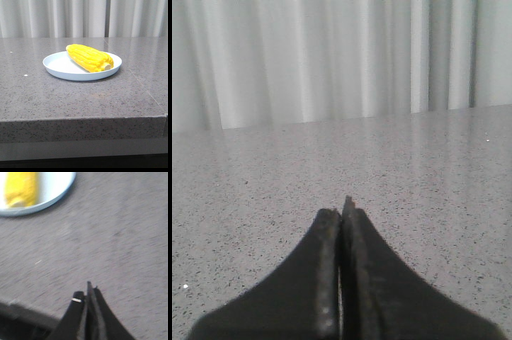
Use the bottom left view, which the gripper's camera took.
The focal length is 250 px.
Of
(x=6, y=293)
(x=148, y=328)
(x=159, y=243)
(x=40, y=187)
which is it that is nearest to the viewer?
(x=148, y=328)

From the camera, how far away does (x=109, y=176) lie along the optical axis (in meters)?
0.446

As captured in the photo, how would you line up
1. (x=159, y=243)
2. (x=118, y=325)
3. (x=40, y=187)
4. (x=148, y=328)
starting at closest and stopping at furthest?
1. (x=118, y=325)
2. (x=148, y=328)
3. (x=159, y=243)
4. (x=40, y=187)

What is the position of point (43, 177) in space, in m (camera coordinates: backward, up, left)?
(-0.432, 0.140, 0.071)

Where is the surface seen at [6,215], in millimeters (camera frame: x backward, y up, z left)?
(-370, 61, 116)

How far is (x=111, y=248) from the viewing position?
34.2 centimetres

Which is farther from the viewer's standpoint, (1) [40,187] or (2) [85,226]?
(1) [40,187]

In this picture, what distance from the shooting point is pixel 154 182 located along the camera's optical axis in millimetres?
438

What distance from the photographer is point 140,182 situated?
1.430ft

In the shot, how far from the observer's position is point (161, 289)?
1.002ft

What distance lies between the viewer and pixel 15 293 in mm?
296

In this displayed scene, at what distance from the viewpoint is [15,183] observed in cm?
34.9

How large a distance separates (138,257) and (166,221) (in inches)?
3.50

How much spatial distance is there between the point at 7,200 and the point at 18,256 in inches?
3.35

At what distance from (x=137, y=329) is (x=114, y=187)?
0.819 feet

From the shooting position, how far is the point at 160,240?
354mm

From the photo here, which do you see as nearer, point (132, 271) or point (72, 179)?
point (132, 271)

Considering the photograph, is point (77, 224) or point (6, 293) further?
point (77, 224)

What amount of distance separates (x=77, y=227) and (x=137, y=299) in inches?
5.39

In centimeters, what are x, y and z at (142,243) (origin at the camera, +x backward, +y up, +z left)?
(-35.0, 1.8, -8.2)

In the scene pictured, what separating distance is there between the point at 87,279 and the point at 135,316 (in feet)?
0.233

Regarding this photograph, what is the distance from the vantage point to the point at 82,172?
451 millimetres

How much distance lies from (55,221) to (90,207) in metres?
0.063
